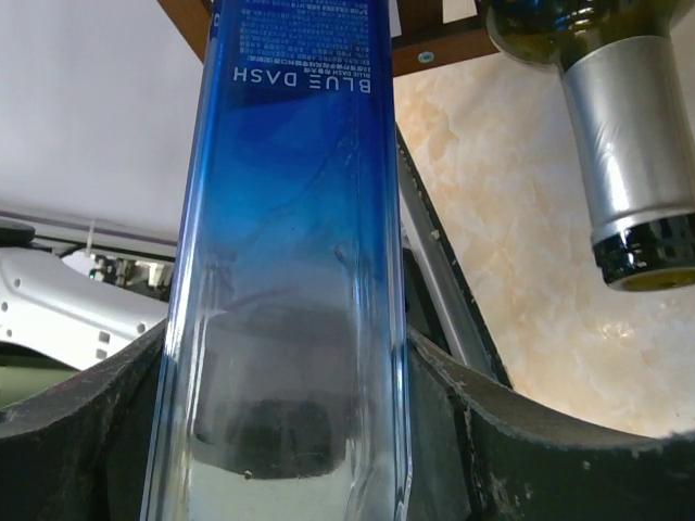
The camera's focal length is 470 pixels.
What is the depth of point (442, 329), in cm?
31.2
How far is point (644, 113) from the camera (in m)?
0.126
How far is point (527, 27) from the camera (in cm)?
15.7
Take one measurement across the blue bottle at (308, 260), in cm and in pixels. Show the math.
Real span ≈ 5.5 cm
Opposite edges: (178, 260), (399, 260)
Span in the image = 399 − 178 = 221 px
